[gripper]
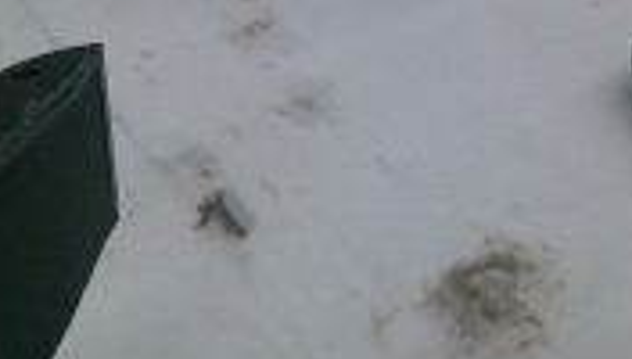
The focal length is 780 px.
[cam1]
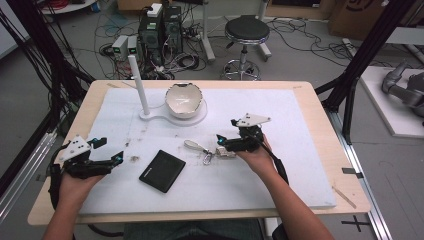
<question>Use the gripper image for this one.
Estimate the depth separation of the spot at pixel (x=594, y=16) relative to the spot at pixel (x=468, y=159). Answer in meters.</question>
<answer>0.039 metres</answer>
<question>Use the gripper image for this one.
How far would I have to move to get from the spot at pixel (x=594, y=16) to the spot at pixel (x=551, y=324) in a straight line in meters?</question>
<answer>0.115 metres</answer>
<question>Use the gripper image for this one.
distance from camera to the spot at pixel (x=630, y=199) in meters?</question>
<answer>0.195 metres</answer>
